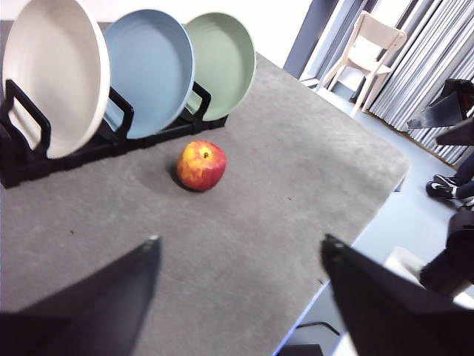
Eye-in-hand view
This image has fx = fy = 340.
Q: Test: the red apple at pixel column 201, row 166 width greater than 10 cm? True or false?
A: false
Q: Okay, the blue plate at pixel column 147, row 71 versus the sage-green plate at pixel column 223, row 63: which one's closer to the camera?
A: the blue plate
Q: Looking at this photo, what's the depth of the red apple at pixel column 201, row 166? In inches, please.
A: 18.9 in
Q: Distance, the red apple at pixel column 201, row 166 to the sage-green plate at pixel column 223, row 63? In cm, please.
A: 25.6 cm
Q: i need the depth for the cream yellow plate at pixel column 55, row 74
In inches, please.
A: 18.1 in
